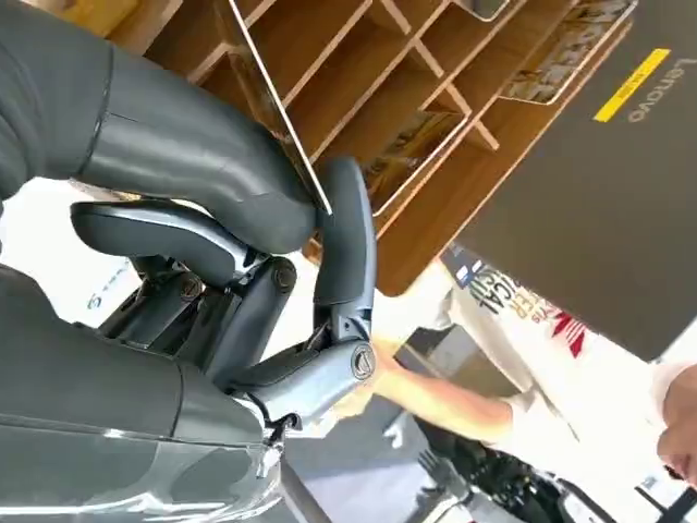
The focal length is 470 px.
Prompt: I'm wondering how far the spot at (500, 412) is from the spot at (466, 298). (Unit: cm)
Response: 22.8

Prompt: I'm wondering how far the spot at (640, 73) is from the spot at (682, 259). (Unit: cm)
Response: 17.2

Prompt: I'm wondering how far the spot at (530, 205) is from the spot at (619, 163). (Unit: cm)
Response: 6.5

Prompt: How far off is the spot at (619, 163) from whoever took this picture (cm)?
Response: 34.7

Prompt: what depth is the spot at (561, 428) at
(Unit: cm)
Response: 77.9

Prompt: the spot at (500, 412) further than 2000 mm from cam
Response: no

